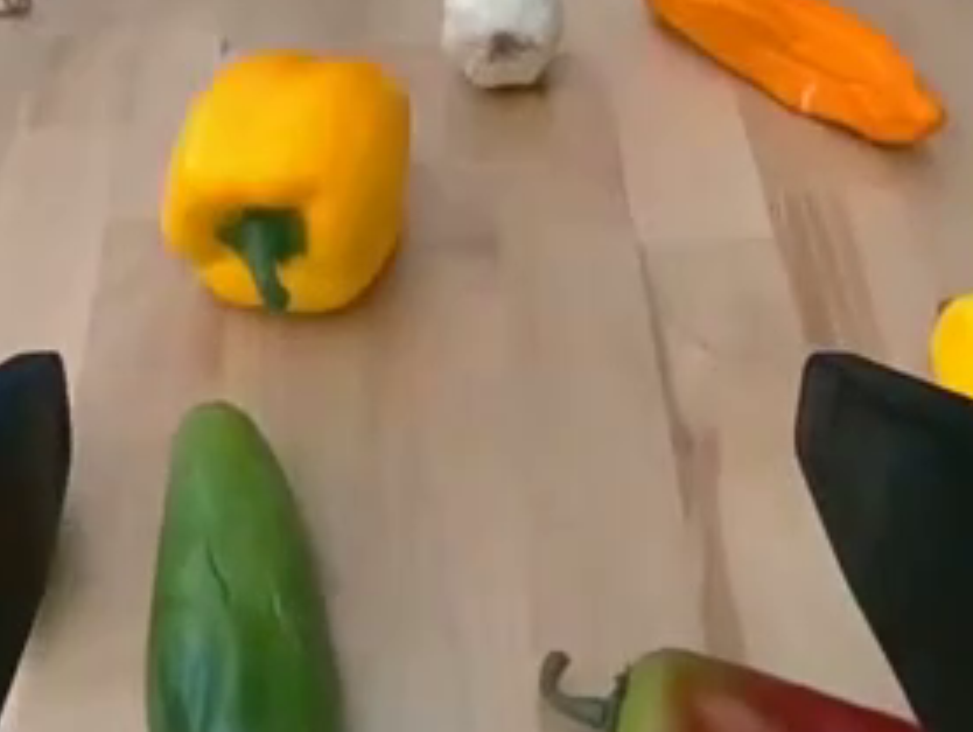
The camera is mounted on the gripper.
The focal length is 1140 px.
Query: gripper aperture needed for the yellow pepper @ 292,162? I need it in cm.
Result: 7.2 cm
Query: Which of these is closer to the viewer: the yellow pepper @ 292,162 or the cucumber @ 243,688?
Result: The cucumber
